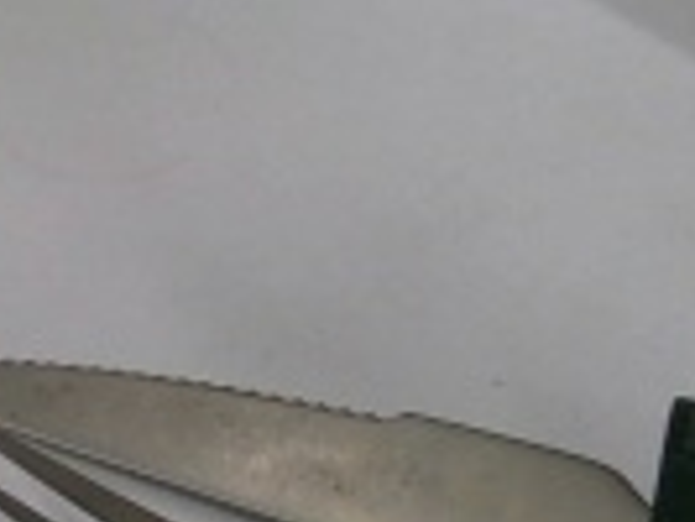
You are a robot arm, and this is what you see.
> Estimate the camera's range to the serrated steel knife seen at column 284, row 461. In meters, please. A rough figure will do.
0.14
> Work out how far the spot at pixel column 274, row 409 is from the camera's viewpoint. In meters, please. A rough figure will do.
0.14
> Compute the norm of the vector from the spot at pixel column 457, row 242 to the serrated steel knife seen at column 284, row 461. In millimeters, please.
42
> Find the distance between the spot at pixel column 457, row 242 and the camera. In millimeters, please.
163
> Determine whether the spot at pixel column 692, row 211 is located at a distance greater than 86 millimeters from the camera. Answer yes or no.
yes
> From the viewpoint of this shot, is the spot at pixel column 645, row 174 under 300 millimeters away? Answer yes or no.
yes
